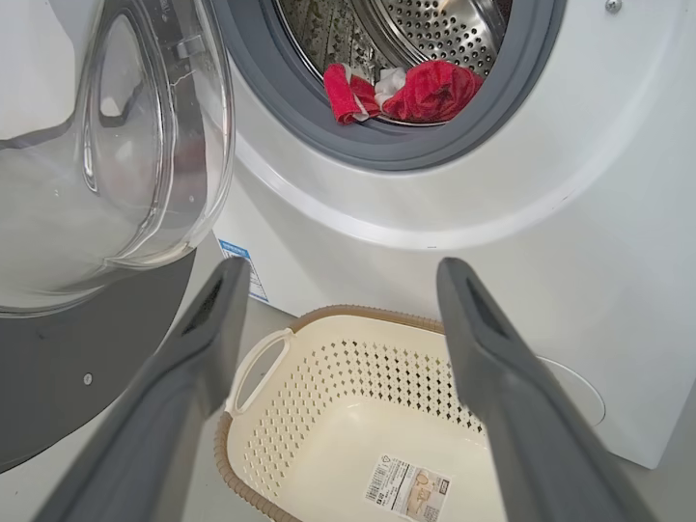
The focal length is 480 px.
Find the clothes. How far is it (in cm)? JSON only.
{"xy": [405, 94], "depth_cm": 47.1}
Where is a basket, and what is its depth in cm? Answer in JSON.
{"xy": [309, 417], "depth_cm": 57.3}
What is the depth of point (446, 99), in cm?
46.2
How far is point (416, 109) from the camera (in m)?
0.48
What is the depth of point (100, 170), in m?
0.28
